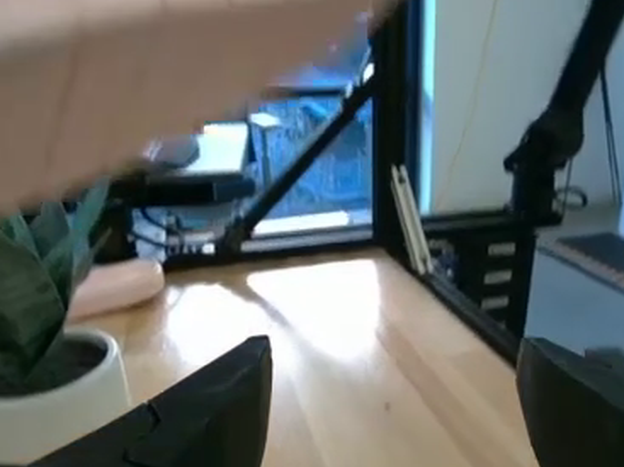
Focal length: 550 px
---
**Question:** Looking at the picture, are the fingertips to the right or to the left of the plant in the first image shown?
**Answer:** right

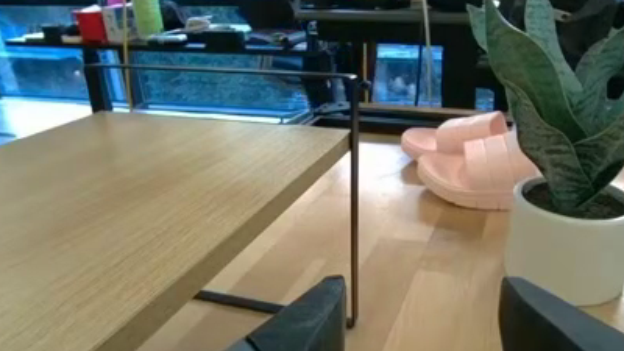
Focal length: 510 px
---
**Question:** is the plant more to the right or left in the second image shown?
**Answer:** right

